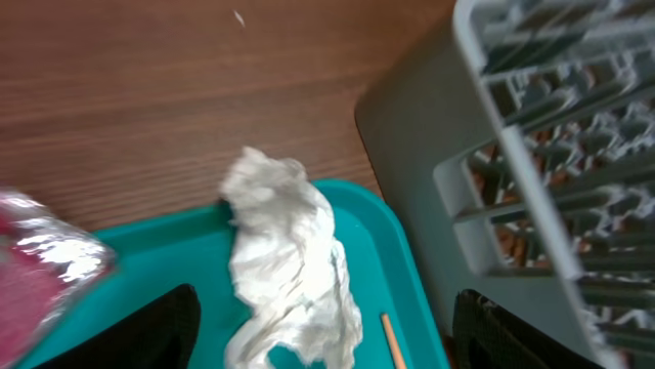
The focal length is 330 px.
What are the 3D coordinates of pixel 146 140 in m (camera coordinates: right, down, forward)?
(-0.106, -0.026, 0.193)

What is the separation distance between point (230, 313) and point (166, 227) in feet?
0.189

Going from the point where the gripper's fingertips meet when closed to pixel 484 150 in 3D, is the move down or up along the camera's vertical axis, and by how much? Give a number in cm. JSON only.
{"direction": "up", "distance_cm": 5.0}

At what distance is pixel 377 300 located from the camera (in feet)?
0.678

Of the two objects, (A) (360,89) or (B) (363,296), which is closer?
(B) (363,296)

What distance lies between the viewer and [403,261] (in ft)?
0.665

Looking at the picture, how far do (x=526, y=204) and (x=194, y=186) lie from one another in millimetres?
171

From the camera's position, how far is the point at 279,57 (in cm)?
23.2

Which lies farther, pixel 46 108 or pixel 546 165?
pixel 546 165

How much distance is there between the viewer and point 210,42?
0.721ft

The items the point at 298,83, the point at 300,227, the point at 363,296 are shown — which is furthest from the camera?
the point at 298,83

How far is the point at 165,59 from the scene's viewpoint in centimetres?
20.8

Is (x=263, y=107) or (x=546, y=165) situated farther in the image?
(x=546, y=165)

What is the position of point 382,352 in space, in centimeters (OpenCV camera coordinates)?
(3.2, 10.1, 20.0)

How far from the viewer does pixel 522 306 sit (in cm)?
15.0

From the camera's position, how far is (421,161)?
0.603ft

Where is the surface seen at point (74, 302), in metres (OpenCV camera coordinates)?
(-0.115, 0.053, 0.148)

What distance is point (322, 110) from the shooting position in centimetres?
23.3

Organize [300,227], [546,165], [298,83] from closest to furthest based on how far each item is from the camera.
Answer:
1. [300,227]
2. [298,83]
3. [546,165]

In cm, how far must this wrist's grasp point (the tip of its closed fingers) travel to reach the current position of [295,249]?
7.6

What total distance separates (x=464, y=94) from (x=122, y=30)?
0.205m

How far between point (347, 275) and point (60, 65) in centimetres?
20.4

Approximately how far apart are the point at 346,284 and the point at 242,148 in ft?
0.342

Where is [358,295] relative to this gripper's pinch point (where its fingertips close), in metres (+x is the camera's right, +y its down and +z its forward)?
(0.019, 0.034, 0.109)

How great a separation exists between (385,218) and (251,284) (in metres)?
0.089

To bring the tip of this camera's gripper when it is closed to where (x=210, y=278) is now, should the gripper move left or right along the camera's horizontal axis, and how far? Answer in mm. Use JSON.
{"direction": "left", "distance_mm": 64}

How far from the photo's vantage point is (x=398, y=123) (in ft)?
0.633
